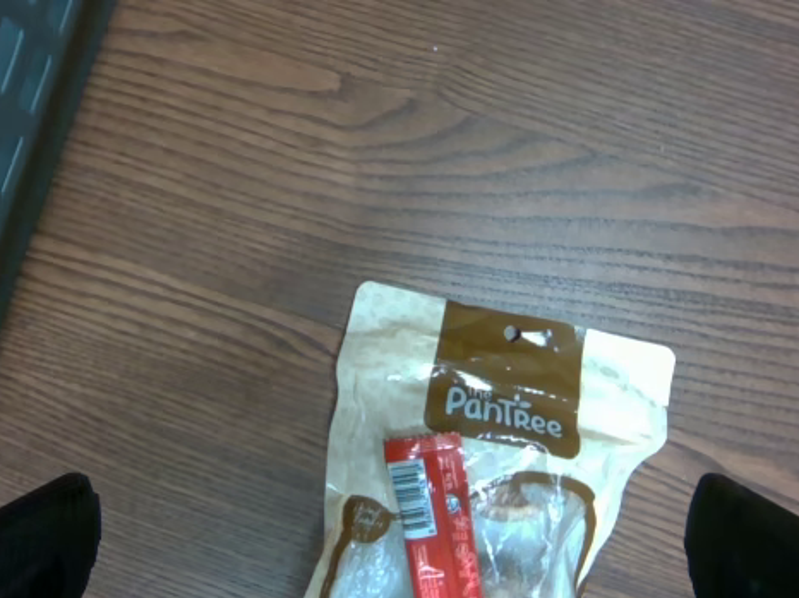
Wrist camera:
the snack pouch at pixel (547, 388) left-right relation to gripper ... Right.
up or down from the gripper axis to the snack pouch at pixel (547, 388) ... Down.
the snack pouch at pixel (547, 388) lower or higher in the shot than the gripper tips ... Higher.
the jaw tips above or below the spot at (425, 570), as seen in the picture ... Above.
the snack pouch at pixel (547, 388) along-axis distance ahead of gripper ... 145 millimeters.
